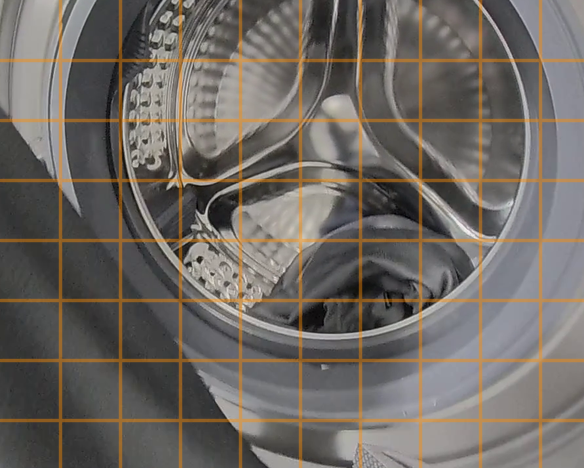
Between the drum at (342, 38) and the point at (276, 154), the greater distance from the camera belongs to the point at (276, 154).
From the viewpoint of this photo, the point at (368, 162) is 17.2 in away.
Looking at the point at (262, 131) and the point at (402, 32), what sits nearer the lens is the point at (402, 32).
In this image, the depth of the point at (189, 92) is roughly 19.2 in.
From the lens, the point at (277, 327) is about 11.6 in away.
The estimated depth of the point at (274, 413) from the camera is 8.8 in.
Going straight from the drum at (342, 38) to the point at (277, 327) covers 13.3 in.
